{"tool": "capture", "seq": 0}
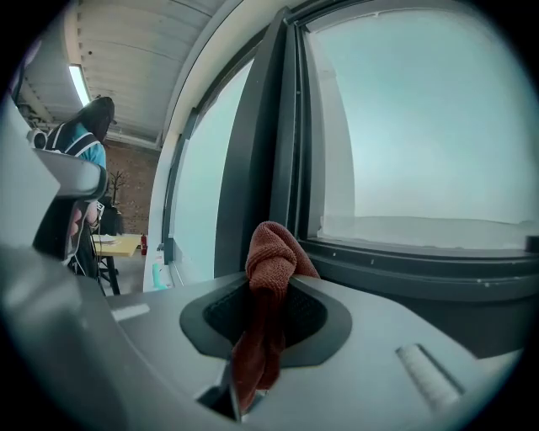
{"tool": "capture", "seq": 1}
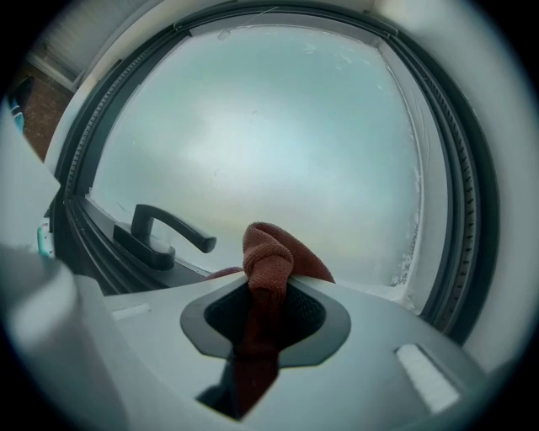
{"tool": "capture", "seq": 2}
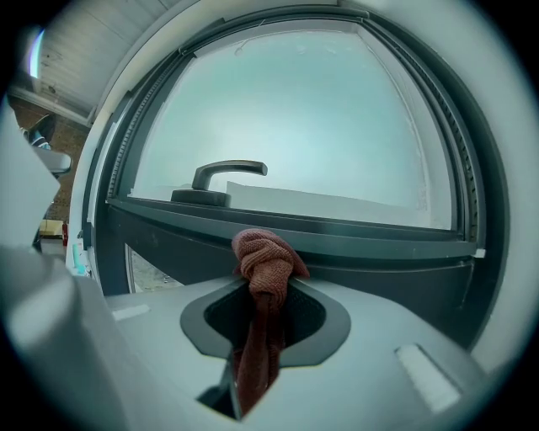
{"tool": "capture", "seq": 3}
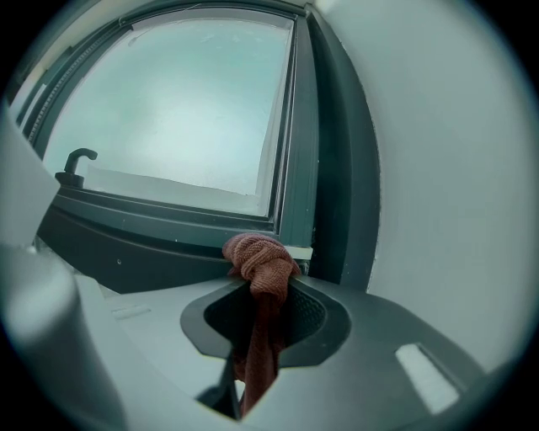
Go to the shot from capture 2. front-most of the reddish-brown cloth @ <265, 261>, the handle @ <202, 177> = the reddish-brown cloth
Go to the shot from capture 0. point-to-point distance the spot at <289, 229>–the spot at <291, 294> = 77 millimeters
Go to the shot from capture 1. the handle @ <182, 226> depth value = 94 millimeters
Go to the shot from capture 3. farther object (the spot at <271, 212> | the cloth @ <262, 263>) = the spot at <271, 212>
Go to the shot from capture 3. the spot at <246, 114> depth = 185 millimeters
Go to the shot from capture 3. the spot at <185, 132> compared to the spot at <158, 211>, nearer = the spot at <158, 211>
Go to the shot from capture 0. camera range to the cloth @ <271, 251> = 88 millimeters
